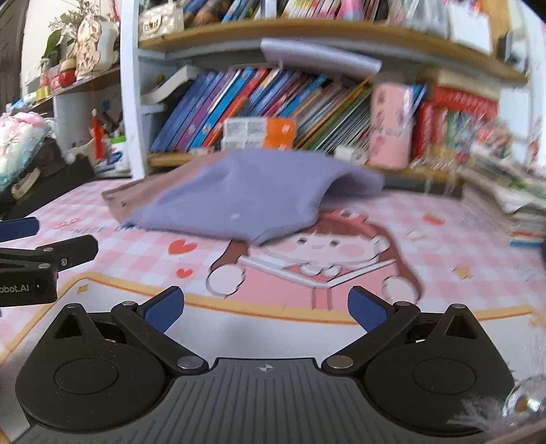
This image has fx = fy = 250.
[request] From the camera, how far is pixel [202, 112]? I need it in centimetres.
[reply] ~54.1 cm
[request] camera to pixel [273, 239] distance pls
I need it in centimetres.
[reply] ~29.6 cm
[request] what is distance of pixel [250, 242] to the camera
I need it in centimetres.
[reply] ~28.0 cm
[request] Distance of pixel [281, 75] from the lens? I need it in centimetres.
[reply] ~47.6 cm
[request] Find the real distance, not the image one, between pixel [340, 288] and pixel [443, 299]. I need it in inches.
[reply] ~4.1 in
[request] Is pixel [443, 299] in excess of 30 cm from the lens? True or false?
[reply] false
